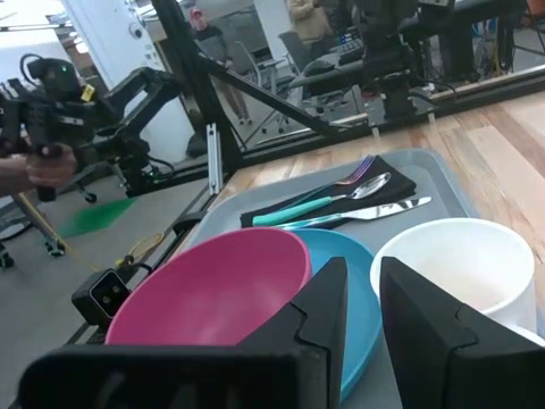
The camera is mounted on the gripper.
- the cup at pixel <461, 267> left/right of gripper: right
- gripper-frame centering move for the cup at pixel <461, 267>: right: 7.8 centimetres, down: 6.7 centimetres
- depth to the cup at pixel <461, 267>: 24.1 centimetres
